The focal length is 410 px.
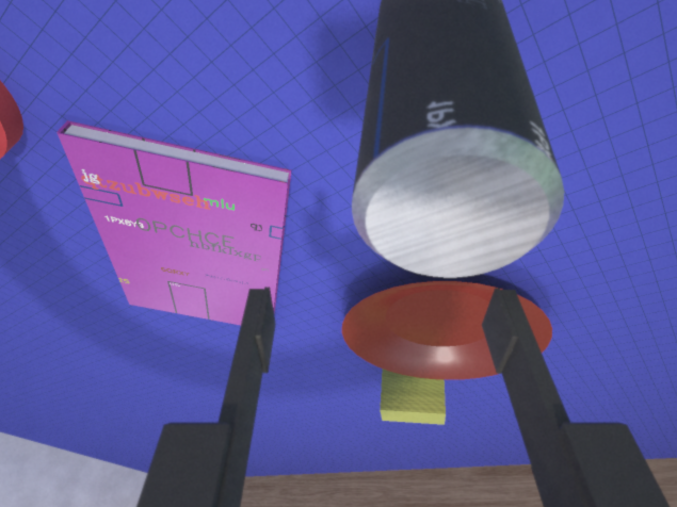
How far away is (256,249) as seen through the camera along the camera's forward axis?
0.33 m

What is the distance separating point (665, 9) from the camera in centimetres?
17.5

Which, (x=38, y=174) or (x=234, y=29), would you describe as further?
(x=38, y=174)

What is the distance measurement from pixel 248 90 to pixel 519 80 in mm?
164

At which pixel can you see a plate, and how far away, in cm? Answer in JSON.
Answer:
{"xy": [431, 329], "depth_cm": 40.8}

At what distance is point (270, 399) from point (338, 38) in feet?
1.83

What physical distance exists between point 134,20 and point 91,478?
1361 millimetres

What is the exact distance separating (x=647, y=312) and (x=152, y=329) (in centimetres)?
50.3

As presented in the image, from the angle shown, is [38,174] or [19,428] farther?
[19,428]

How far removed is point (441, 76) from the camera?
0.10 m

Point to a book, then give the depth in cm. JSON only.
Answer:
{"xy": [181, 219], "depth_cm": 30.7}

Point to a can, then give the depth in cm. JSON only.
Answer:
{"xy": [451, 128], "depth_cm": 8.8}

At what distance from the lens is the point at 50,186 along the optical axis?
316mm

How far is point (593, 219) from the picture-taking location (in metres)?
0.28

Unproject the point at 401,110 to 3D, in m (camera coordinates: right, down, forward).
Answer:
(0.015, -0.035, 0.100)

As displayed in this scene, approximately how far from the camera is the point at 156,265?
0.36 metres

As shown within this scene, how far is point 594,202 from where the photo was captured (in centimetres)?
26.3

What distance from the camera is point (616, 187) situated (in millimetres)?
252

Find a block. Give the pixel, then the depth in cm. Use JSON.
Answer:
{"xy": [412, 398], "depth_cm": 46.0}

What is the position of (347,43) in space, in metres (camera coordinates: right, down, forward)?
(0.004, -0.105, 0.204)
